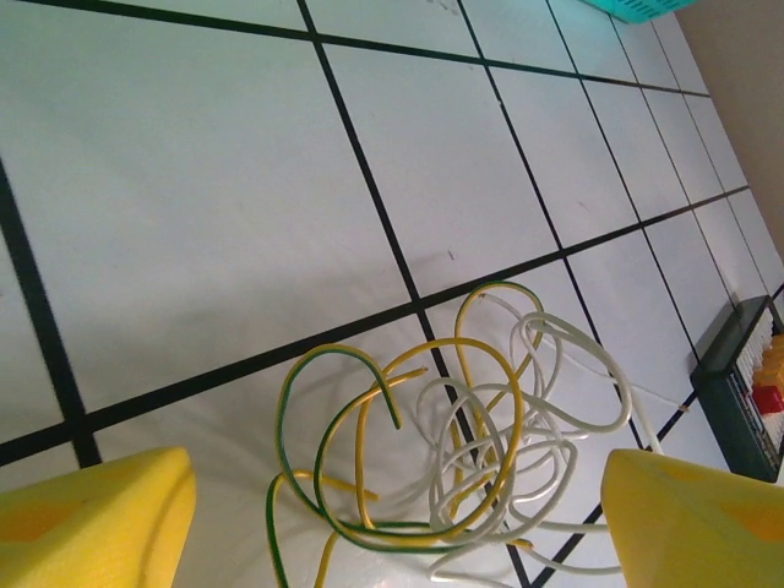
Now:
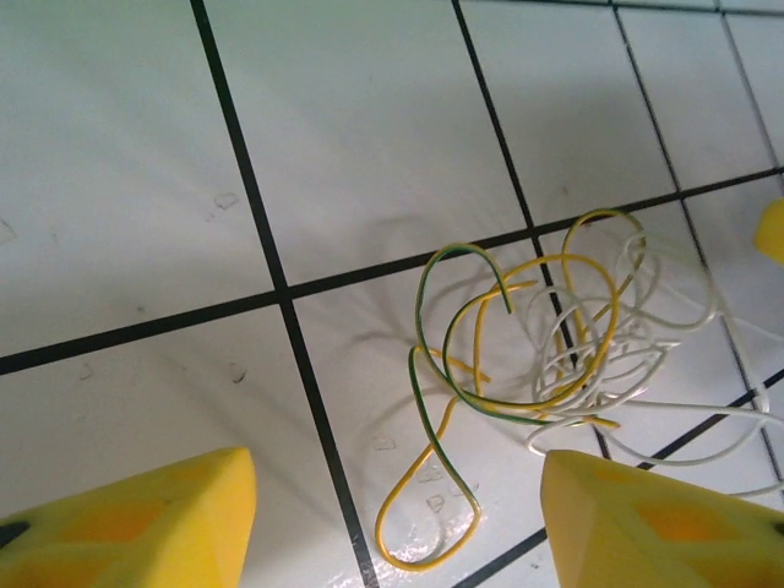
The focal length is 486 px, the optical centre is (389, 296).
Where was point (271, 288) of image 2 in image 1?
[59, 419]
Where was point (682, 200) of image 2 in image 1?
[565, 258]
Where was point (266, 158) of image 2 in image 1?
[52, 233]
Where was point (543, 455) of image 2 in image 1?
[449, 579]
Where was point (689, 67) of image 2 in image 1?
[557, 126]
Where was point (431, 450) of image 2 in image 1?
out of view
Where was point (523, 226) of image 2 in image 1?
[407, 299]
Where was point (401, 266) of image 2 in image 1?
[253, 366]
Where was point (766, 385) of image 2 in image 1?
[659, 438]
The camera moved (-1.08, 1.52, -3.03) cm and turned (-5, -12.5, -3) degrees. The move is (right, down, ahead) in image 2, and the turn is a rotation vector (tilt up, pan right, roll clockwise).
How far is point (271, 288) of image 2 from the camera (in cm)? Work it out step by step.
Match in image 1: (59, 419)
Lens distortion: small
Without the rotation = (59, 419) rotated by (5, 12.5, 3) degrees = (195, 351)
Parallax in x = 195 - 271 = -76 px
Pixels from centre = 195 - 389 = -194 px
Depth = (focal length * move right - pixels from centre * move ahead) / parallax = (486 * (-1.08) - (-194) * (-3.03)) / (-76) = (-524.88 - 587.82) / (-76) = -1112.7 / (-76) = 14.6 cm
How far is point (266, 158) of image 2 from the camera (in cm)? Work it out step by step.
Match in image 1: (52, 233)
Lens distortion: small
Without the rotation = (52, 233) rotated by (5, 12.5, 3) degrees = (191, 185)
Parallax in x = 191 - 266 = -75 px
Pixels from centre = 191 - 389 = -198 px
Depth = (focal length * move right - pixels from centre * move ahead) / parallax = (486 * (-1.08) - (-198) * (-3.03)) / (-75) = (-524.88 - 599.94) / (-75) = -1124.82 / (-75) = 15.0 cm
